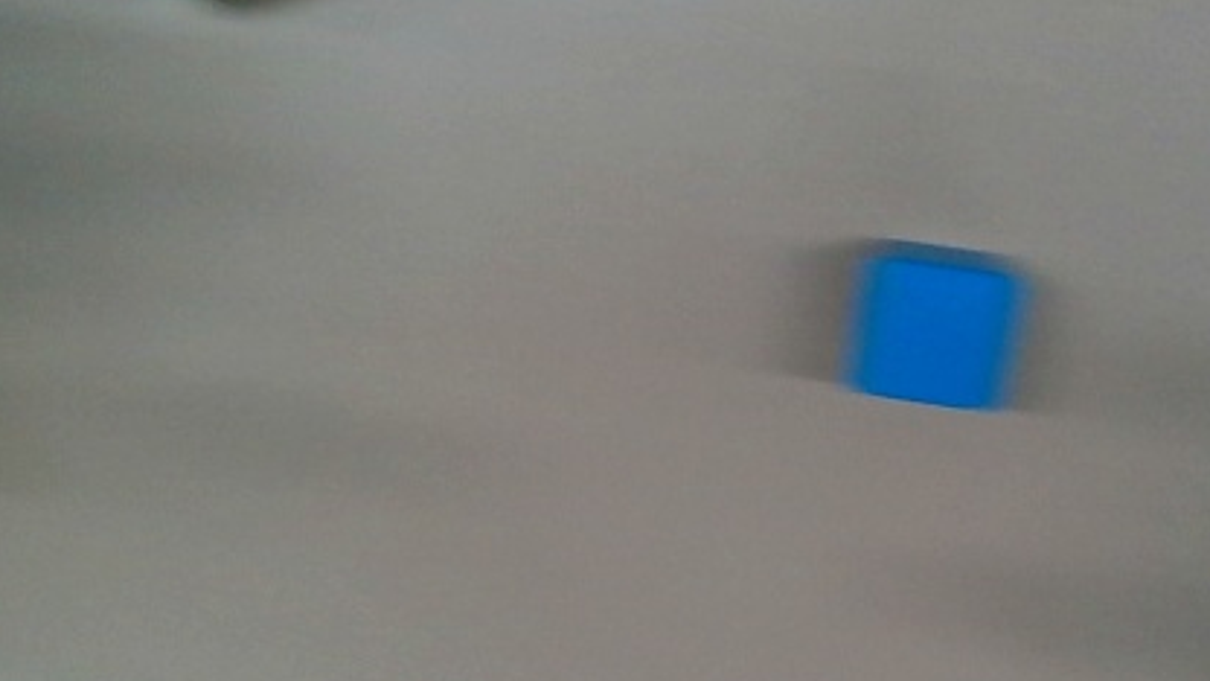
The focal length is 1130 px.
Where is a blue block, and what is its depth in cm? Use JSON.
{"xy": [940, 309], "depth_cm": 38.5}
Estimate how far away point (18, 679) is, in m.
0.574
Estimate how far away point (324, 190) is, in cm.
45.7
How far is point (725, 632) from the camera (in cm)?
50.1
